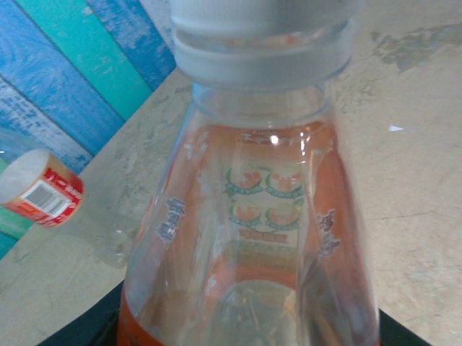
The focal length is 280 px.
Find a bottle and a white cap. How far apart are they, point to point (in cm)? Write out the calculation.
Bottle: at (40, 189), depth ≈ 23.0 cm
White cap: at (292, 71), depth ≈ 40.7 cm
Gap in the image plane ≈ 29.3 cm
Depth gap = 40.7 − 23.0 = 17.7 cm
Straight-line distance = √(gap in the image plane² + depth gap²) = √(29.3² + 17.7²) = 34.2 cm
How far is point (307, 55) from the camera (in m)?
0.414
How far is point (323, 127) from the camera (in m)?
0.364
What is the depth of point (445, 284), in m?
0.217
